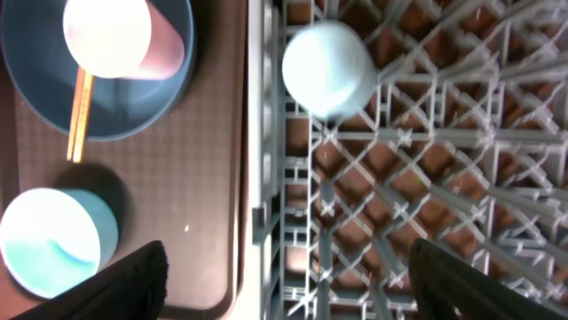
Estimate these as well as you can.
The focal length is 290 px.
Need depth of pixel (312, 129) from the camera.
About 29.0 centimetres.
Distance from camera: which is greater, pixel (192, 262) or pixel (71, 142)?
Pixel (192, 262).
Please compute the straight-line distance between pixel (250, 38) and pixel (192, 262).
About 25.8 centimetres.
Is pixel (433, 230) at less than 50 centimetres from the camera? Reply YES or NO.
YES.
So how far away from us is pixel (388, 38) in this picture?
About 27.5 centimetres.
